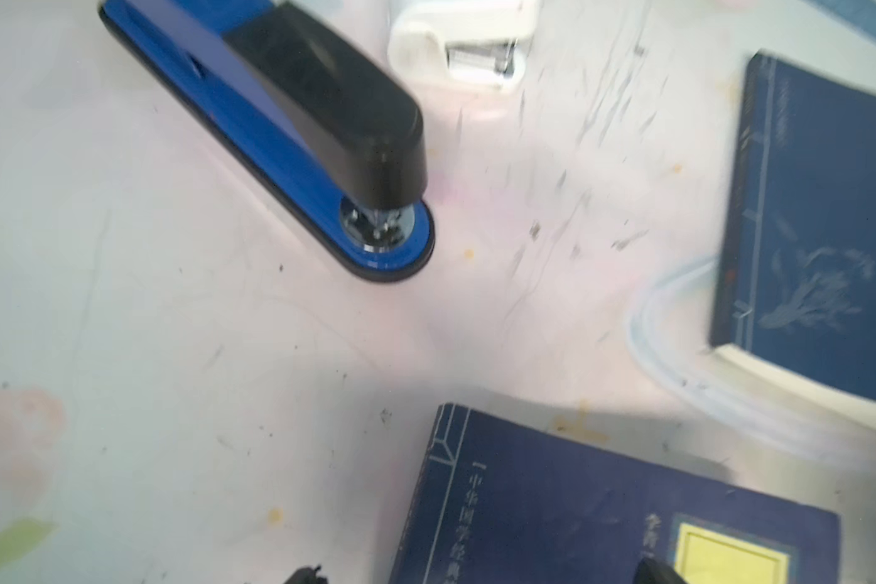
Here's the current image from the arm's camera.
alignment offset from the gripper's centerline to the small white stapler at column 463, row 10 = 0.7 cm to the left, then 11.9 cm up
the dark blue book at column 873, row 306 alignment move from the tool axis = 18.2 cm to the right, then 0.9 cm up
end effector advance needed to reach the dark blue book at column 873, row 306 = 11.7 cm
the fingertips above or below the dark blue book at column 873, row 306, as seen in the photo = below
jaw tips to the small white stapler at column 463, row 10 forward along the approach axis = 14.1 cm
